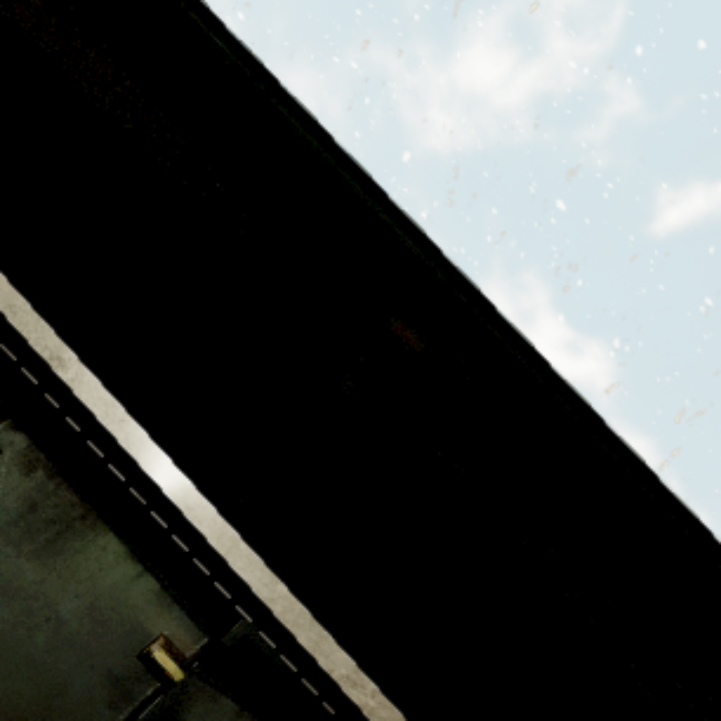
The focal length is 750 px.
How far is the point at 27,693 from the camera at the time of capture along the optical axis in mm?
1042

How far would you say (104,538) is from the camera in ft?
3.88

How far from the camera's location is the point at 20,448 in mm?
1203

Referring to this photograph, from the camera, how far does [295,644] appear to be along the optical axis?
118 cm

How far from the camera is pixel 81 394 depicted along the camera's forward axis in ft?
4.08

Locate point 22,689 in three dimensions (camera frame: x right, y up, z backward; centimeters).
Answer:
(-51, -49, -104)

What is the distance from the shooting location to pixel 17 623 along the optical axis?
3.55 ft

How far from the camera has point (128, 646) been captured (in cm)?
112

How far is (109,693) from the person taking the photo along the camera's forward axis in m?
1.08

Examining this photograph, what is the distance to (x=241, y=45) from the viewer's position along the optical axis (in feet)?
3.73
